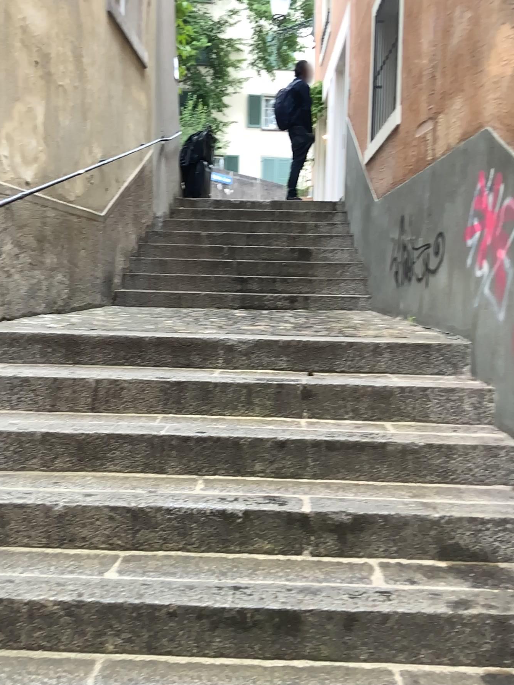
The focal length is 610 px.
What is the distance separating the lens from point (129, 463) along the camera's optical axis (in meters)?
2.32

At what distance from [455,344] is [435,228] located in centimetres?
76

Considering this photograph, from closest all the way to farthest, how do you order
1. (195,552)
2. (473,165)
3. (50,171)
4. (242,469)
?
1. (195,552)
2. (242,469)
3. (473,165)
4. (50,171)

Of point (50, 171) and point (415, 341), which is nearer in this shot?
point (415, 341)

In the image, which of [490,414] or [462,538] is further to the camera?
[490,414]

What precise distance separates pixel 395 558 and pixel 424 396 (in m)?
0.85

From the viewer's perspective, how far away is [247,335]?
10.4 ft

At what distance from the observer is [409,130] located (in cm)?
406

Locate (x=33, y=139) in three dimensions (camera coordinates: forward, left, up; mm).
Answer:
(3808, 1389, 1265)

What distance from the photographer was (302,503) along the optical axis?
206 cm

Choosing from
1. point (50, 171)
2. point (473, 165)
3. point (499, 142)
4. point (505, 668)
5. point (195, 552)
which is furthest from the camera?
point (50, 171)

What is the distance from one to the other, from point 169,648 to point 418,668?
69 cm

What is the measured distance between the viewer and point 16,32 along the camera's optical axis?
3536 mm

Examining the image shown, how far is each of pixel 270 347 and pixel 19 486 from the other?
1.30 meters

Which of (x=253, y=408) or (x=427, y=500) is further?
(x=253, y=408)

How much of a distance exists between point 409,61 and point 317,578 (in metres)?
3.57

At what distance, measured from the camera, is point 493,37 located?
8.56ft

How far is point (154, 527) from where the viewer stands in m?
2.04

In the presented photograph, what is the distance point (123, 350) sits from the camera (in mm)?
2945

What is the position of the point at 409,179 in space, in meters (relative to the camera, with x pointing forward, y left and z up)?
(4.00, -1.00, 1.07)

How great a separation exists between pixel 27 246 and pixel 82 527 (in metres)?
2.24

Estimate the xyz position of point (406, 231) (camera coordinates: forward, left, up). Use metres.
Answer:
(3.98, -0.98, 0.72)

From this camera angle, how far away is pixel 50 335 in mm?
3054
